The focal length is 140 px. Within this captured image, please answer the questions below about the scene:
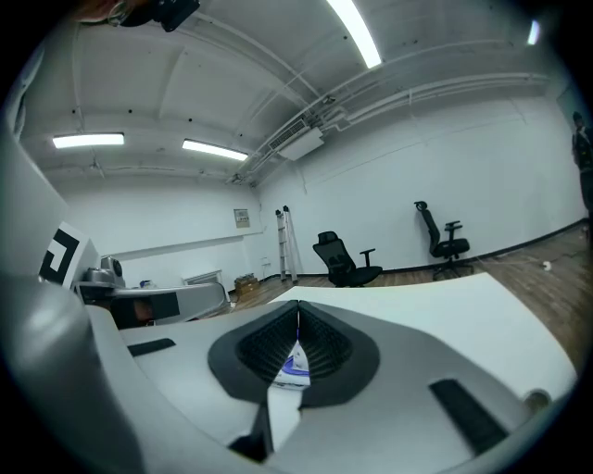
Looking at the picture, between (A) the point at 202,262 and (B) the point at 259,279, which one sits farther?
(B) the point at 259,279

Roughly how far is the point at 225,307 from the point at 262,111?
383.5cm

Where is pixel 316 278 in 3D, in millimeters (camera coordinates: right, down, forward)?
(453, 1040, 3162)

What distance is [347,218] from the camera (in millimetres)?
2647

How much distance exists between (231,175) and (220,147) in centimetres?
139.0

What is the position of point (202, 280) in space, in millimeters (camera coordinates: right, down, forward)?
(-2054, 1009, 2627)

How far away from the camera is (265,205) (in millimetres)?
4140

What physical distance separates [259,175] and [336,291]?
4120 millimetres

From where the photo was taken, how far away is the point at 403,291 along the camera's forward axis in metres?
0.424

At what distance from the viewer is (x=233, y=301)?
270.0cm

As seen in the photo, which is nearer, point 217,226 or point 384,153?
point 384,153

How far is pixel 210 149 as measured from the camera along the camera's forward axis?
6.320ft

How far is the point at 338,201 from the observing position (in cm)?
272.4

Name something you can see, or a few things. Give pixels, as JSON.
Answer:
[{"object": "pack", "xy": [293, 365]}]

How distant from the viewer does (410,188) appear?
1.868 m

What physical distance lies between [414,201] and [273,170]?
3.308 m

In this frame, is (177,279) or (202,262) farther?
(202,262)

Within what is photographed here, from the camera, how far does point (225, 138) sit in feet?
7.987
